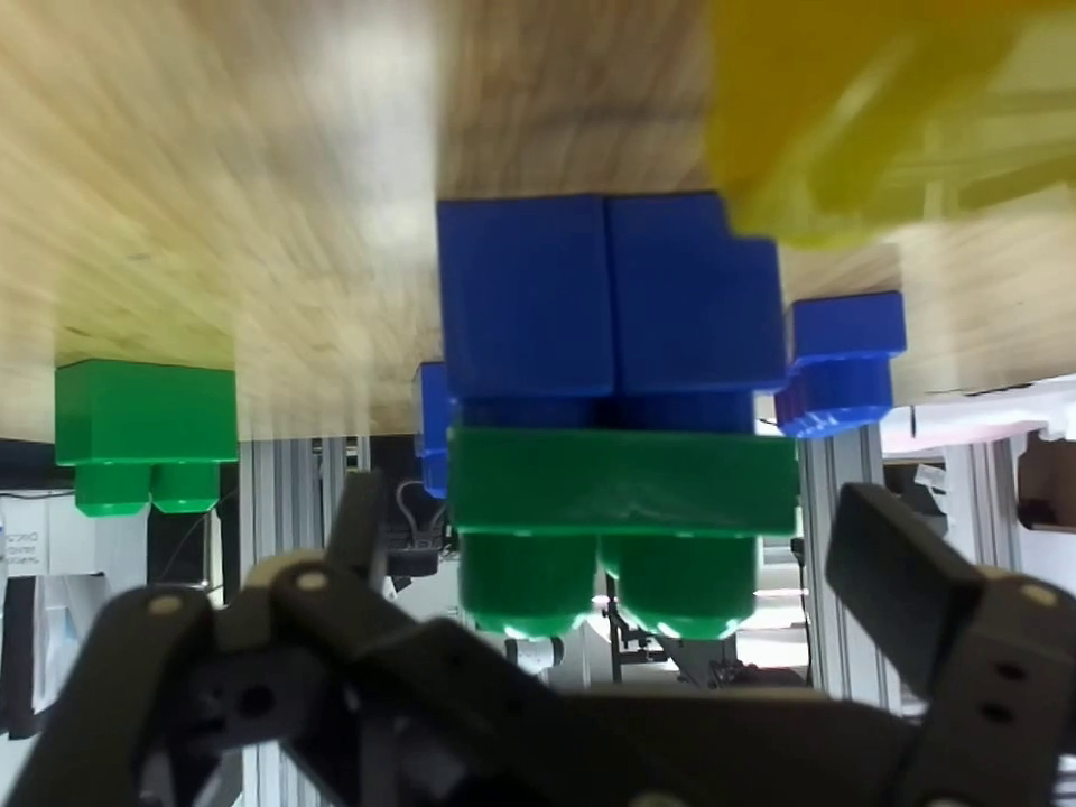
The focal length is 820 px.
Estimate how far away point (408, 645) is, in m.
0.09
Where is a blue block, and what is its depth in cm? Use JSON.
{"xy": [523, 244], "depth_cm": 14.6}
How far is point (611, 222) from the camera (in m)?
0.15
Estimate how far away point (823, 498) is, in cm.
88.9
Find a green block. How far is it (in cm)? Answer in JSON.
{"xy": [145, 416], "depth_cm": 30.9}
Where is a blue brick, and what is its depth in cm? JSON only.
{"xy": [693, 276], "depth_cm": 14.3}
